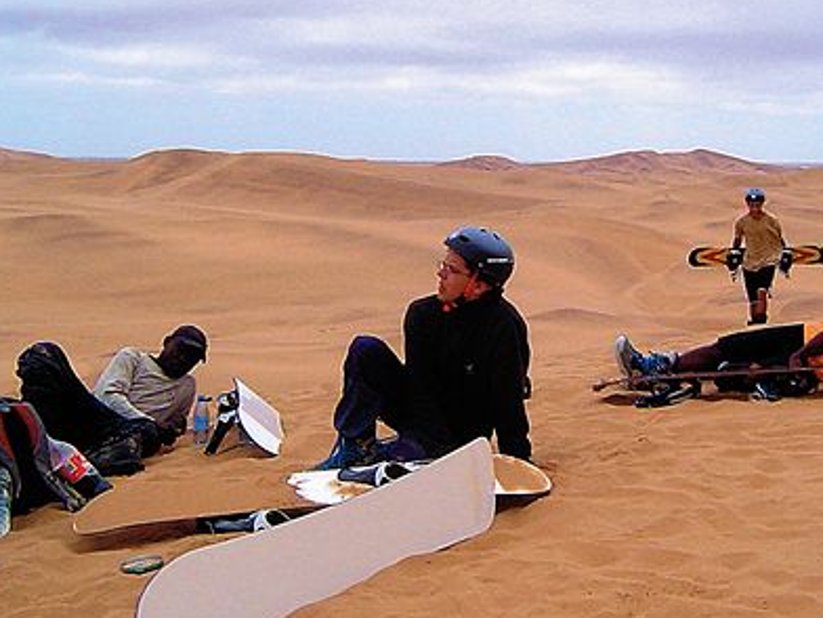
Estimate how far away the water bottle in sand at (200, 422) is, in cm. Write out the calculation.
Edge pixels: (205, 395), (197, 444)
Real span ≈ 31.5 cm
Span in pixels = sqrt((205 - 197)^2 + (444 - 395)^2) = 50 px
Focal length ≈ 1200 px
Distance from the camera = focal length * real span / span in pixels = 1200 * 31.5 / 50 = 756.0 cm
